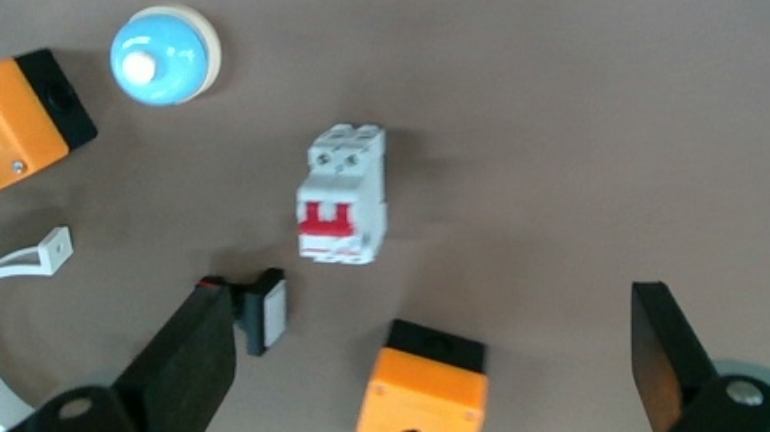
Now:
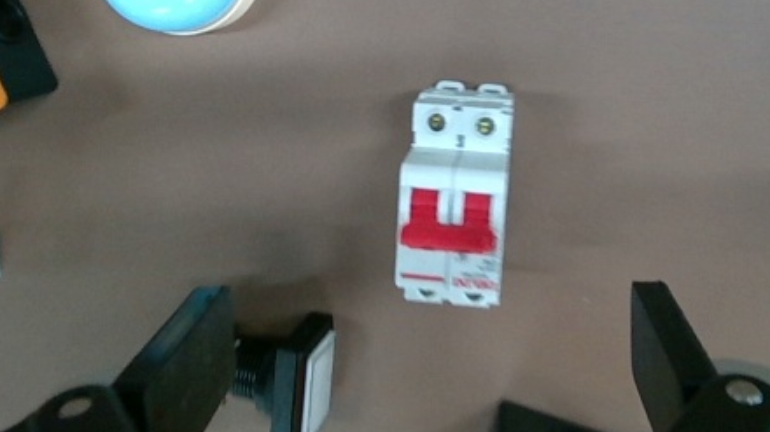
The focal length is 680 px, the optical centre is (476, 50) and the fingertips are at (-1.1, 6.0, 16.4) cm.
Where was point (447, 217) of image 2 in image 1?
[325, 217]
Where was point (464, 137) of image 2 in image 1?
[342, 165]
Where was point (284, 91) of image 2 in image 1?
[240, 133]
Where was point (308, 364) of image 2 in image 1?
[265, 301]
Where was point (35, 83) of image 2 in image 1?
[84, 134]
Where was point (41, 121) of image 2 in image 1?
[89, 155]
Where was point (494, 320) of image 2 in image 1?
[382, 269]
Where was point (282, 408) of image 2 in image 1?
[252, 327]
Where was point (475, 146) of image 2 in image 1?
[347, 171]
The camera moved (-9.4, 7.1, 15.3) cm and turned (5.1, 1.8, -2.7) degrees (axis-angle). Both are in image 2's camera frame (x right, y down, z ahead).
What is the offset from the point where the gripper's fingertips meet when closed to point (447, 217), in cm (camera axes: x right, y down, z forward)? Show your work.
Same point in image 1: (325, 217)
Lens distortion: small
With the camera's turn undone = (325, 217) rotated by (-5.1, -1.8, 2.7) degrees = (289, 276)
Parallax in x = 289 - 447 = -158 px
Pixels from centre = 289 - 476 = -187 px
Depth = (focal length · move right - pixels from centre · move ahead) / parallax = (680 · (-9.4) - (-187) · 15.3) / (-158) = (-6392 - (-2861.1)) / (-158) = -3530.9 / (-158) = 22.3 cm
Right of the camera = (x - centre x) · depth / focal length = (447 - 476) · 22.3 / 680 = -1.0 cm
Down from the camera = (y - centre y) · depth / focal length = (217 - 50) · 22.3 / 680 = 5.5 cm
From the fingertips = (right, down, depth) - fingertips = (-1.0, 5.5, 22.3) - (-1.1, 6.0, 16.4) = (0.1, -0.5, 5.9) cm
If I closed now, would that point be between the fingertips? no
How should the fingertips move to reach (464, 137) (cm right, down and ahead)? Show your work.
Same point in image 1: (342, 165)
Lens distortion: small
With the camera's turn undone = (342, 165) rotated by (-5.1, -1.8, 2.7) degrees = (310, 222)
Parallax in x = 310 - 464 = -154 px
Pixels from centre = 310 - 476 = -166 px
Depth = (focal length · move right - pixels from centre · move ahead) / parallax = (680 · (-9.4) - (-166) · 15.3) / (-154) = (-6392 - (-2539.8)) / (-154) = -3852.2 / (-154) = 25.0 cm
Right of the camera = (x - centre x) · depth / focal length = (464 - 476) · 25.0 / 680 = -0.4 cm
Down from the camera = (y - centre y) · depth / focal length = (137 - 50) · 25.0 / 680 = 3.2 cm
From the fingertips = (right, down, depth) - fingertips = (-0.4, 3.2, 25.0) - (-1.1, 6.0, 16.4) = (0.7, -2.8, 8.6) cm
If I closed now, would that point be between the fingertips? no
